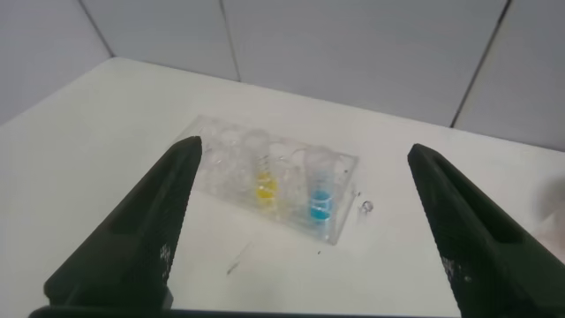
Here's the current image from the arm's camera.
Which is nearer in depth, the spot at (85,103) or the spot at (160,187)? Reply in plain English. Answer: The spot at (160,187) is closest.
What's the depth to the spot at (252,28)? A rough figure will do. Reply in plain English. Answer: The spot at (252,28) sits about 19 in away.
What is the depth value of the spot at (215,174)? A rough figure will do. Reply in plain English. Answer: Somewhere near 17 in.
